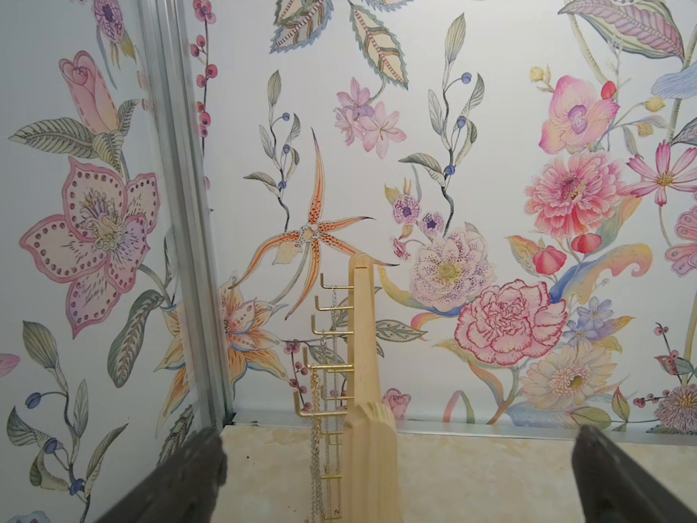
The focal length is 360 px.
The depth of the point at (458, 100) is 42 centimetres.
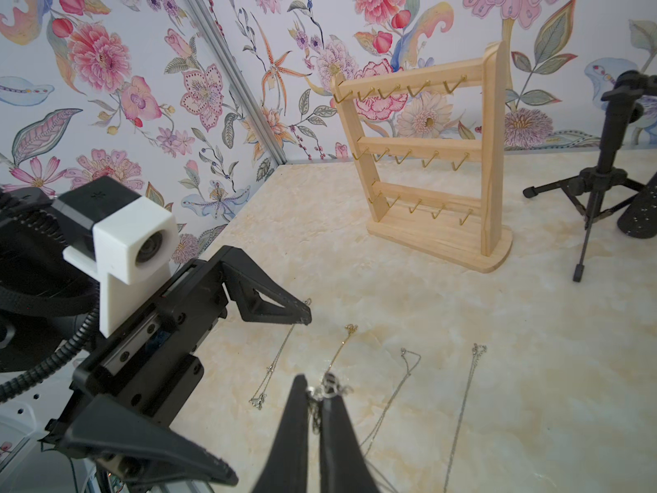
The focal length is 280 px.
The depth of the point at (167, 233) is 13 centimetres.
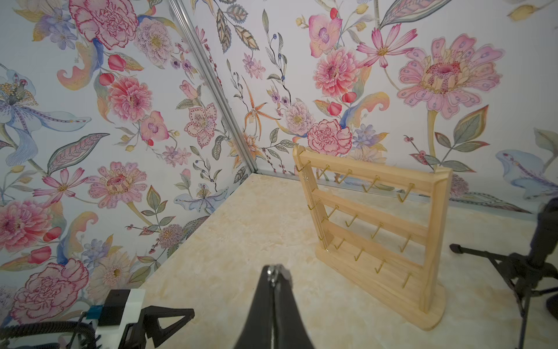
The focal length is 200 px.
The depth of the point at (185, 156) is 77 centimetres.
